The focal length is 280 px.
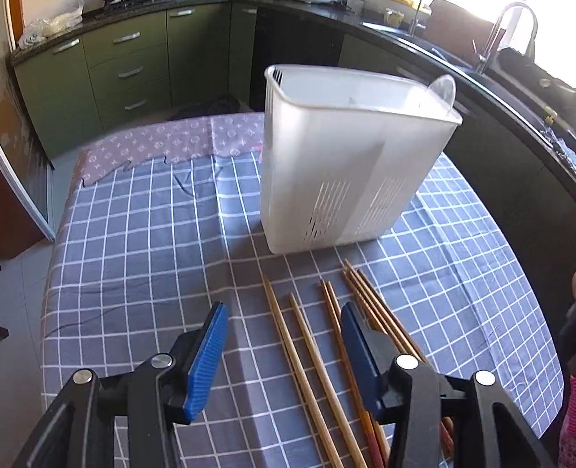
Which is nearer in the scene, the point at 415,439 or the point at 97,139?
the point at 415,439

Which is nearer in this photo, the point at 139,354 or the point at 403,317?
the point at 139,354

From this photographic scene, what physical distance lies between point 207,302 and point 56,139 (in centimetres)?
167.2

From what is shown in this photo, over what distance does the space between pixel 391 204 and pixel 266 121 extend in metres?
0.133

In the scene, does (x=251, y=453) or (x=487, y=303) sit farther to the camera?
(x=487, y=303)

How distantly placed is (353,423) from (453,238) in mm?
258

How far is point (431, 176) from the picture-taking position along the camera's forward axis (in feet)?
1.257

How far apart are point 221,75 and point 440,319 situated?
1863mm

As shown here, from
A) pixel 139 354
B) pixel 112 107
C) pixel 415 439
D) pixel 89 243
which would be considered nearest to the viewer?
pixel 415 439

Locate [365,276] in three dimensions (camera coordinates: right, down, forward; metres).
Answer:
(0.075, 0.041, 0.259)

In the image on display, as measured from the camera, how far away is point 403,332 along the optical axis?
0.753 ft

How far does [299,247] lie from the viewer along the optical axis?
26.2 cm

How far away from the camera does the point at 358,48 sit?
812 mm

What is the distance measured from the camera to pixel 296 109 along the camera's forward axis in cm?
13.7

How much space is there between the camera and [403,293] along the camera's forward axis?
25.7cm

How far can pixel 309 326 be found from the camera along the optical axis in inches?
8.91

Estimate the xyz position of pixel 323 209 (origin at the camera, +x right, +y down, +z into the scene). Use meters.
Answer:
(0.028, -0.020, 0.218)

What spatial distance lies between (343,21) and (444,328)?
1.046 metres

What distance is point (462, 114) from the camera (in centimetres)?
64.0

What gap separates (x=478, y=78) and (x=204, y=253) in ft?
3.788

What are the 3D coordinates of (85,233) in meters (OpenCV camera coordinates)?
(-0.224, -0.002, 0.247)

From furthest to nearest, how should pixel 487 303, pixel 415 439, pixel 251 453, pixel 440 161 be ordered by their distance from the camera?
pixel 440 161, pixel 487 303, pixel 251 453, pixel 415 439

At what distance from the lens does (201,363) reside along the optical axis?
7.6 cm
